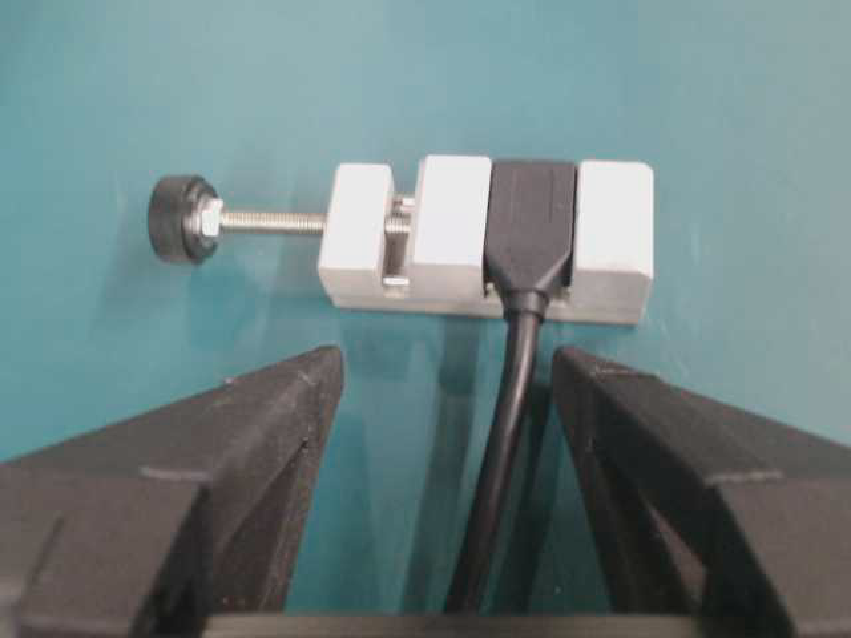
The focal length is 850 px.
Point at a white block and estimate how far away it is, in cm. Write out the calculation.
Location: (362, 198)
Edge pixels: (348, 295), (362, 163)
Size in pixels = sqrt((362 - 348)^2 + (295 - 163)^2) = 133 px
Actual size ≈ 2.5 cm
Depth = focal length * actual size / size in pixels = 850 * 2.5 / 133 = 16.0 cm
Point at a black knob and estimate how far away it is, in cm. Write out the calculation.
Location: (181, 196)
Edge pixels: (182, 176), (182, 262)
Size in pixels = 262 - 176 = 86 px
Actual size ≈ 1.6 cm
Depth = focal length * actual size / size in pixels = 850 * 1.6 / 86 = 15.8 cm
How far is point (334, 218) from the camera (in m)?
0.155
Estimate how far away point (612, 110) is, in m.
0.185
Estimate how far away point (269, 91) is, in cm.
19.8
